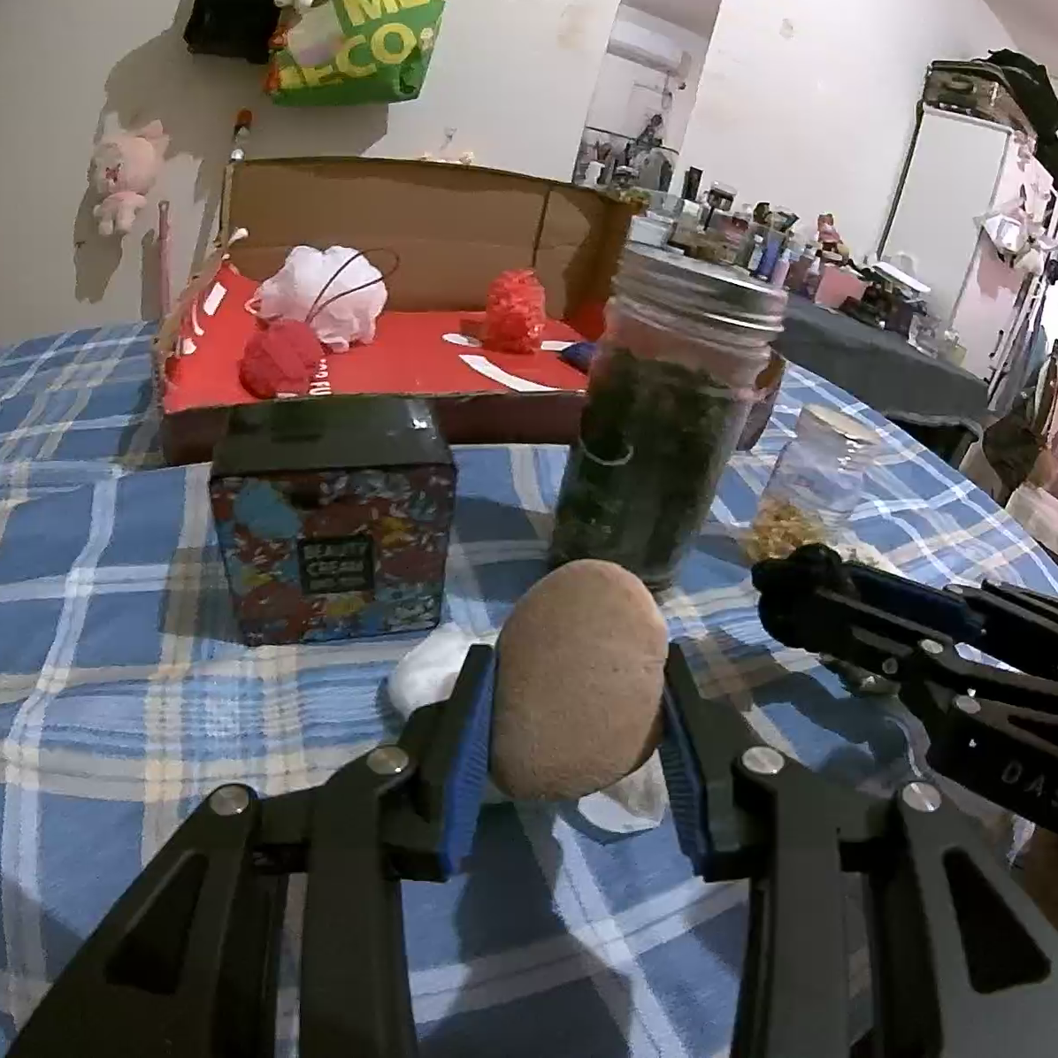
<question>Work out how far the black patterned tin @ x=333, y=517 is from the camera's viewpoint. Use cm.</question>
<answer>approximately 13.6 centimetres</answer>
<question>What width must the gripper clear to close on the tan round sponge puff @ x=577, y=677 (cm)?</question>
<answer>approximately 3.4 centimetres</answer>
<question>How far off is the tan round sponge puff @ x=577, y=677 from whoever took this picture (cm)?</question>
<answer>approximately 10.2 centimetres</answer>
